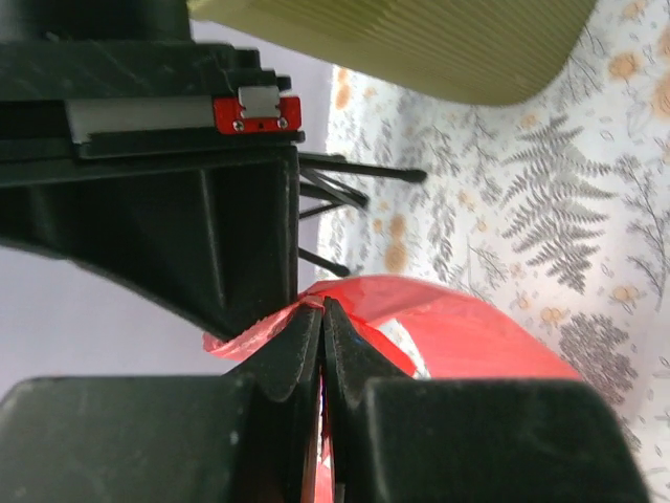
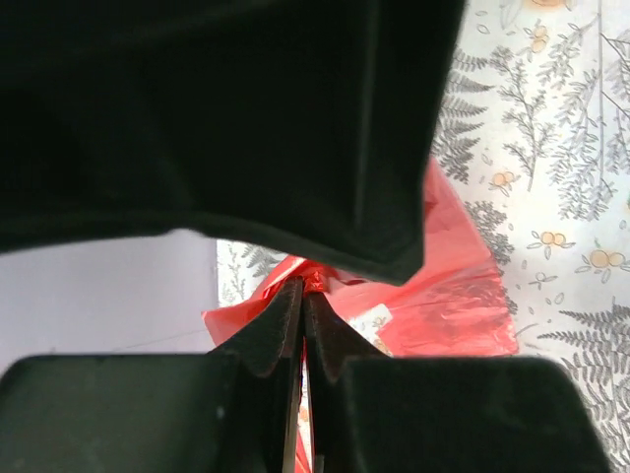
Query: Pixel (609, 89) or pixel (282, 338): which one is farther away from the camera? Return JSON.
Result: {"value": "pixel (609, 89)"}
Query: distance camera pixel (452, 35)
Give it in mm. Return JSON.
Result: {"value_mm": 69}
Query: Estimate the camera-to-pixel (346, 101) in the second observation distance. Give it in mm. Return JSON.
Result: {"value_mm": 66}
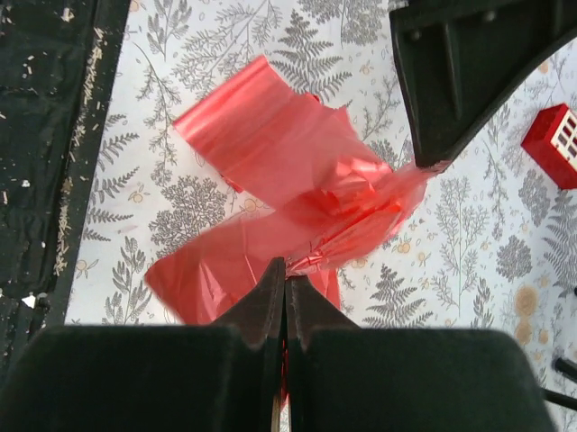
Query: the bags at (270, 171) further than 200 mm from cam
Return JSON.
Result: {"value": true}
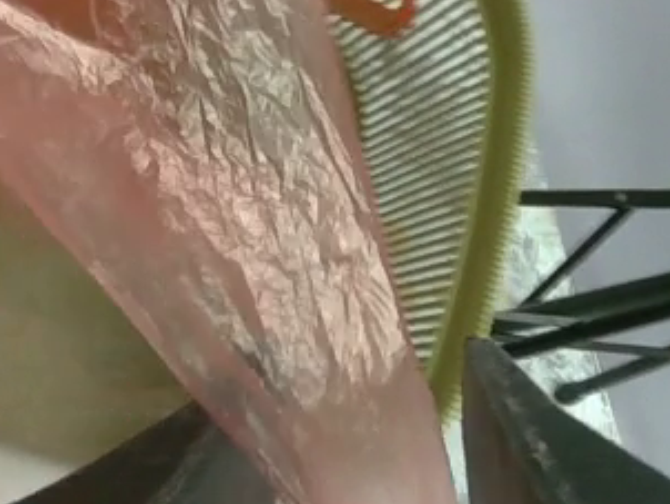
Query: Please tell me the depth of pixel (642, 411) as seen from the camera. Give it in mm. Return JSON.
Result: {"value_mm": 726}
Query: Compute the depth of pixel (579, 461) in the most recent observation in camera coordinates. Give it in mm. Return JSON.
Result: {"value_mm": 91}
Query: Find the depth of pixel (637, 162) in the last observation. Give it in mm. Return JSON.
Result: {"value_mm": 689}
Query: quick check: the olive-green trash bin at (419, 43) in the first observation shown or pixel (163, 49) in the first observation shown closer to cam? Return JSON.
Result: {"value": "pixel (163, 49) in the first observation shown"}
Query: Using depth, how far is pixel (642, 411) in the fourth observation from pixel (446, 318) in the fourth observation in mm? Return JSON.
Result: {"value_mm": 502}
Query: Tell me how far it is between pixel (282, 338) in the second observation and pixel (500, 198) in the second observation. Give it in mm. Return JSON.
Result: {"value_mm": 299}
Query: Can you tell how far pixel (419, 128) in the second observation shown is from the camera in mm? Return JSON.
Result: {"value_mm": 82}
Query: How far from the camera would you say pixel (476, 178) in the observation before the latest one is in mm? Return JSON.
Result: {"value_mm": 437}
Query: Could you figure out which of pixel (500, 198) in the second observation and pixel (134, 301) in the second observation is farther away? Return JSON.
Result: {"value": "pixel (134, 301) in the second observation"}
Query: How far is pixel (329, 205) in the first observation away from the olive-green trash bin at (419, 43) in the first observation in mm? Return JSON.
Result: {"value_mm": 279}
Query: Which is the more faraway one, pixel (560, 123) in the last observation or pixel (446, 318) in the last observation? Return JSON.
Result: {"value": "pixel (560, 123) in the last observation"}
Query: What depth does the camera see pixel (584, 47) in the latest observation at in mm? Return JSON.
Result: {"value_mm": 715}
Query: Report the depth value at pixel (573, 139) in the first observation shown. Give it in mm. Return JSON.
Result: {"value_mm": 353}
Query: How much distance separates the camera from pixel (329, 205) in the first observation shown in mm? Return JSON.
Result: {"value_mm": 558}
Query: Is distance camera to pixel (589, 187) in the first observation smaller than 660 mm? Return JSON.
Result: {"value": true}
